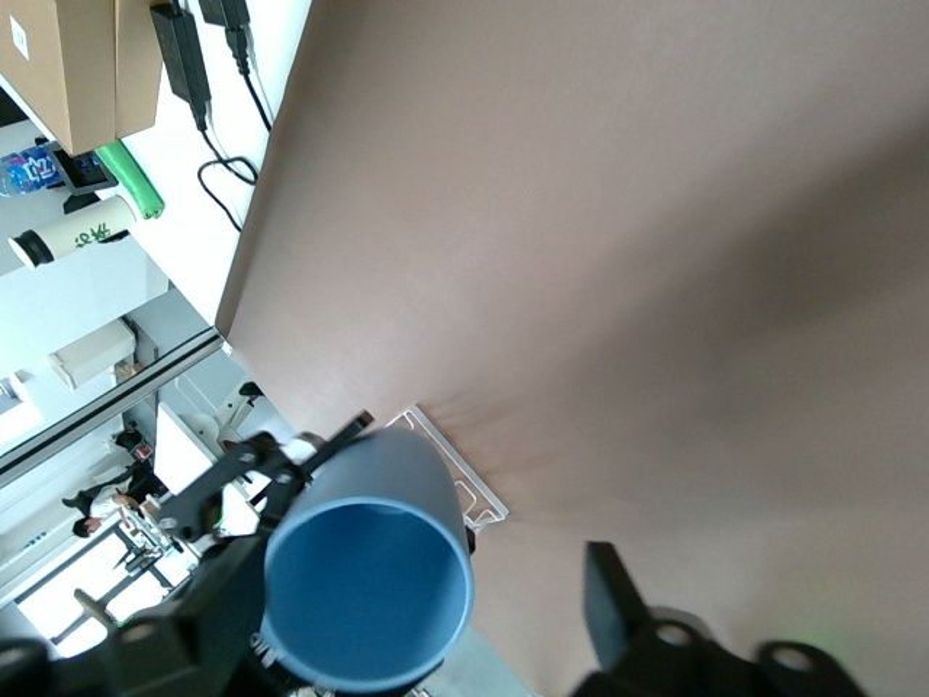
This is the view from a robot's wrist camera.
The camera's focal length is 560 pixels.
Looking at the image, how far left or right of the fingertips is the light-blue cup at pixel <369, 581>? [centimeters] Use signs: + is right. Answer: -3.6
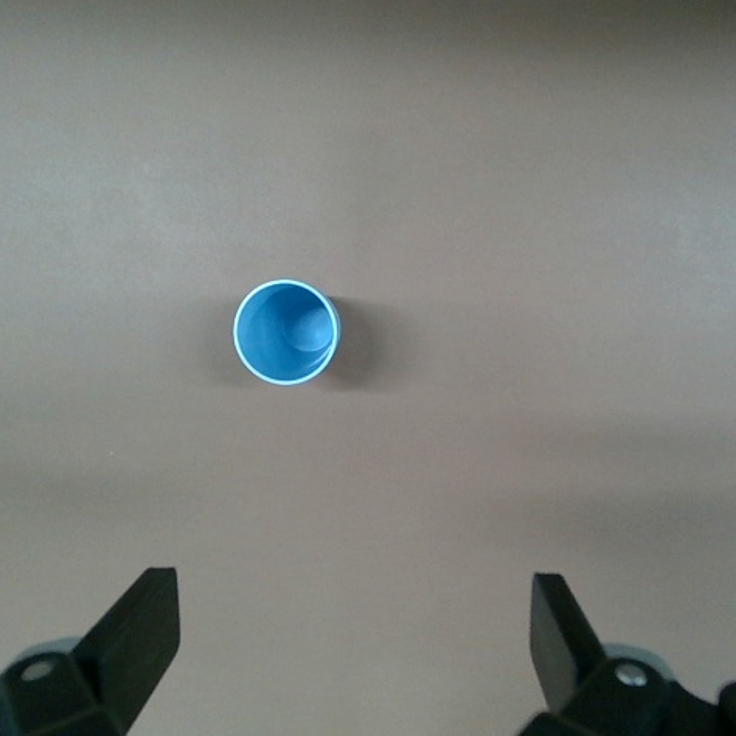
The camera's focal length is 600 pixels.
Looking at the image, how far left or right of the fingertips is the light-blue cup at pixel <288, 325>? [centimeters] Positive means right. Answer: -8.8
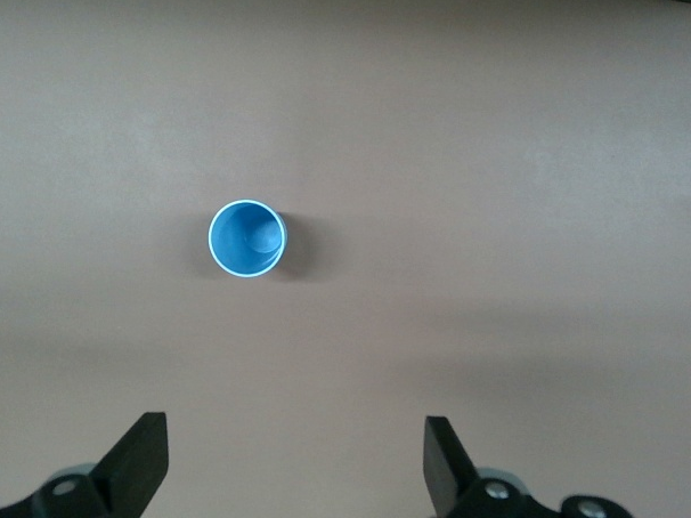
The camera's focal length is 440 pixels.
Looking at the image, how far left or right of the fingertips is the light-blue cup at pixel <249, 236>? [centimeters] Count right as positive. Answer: -8.5
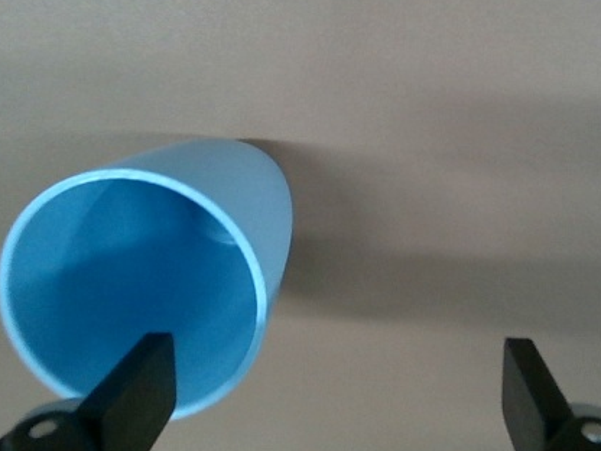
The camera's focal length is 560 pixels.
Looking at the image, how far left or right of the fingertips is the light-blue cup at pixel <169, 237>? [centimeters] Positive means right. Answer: -8.2
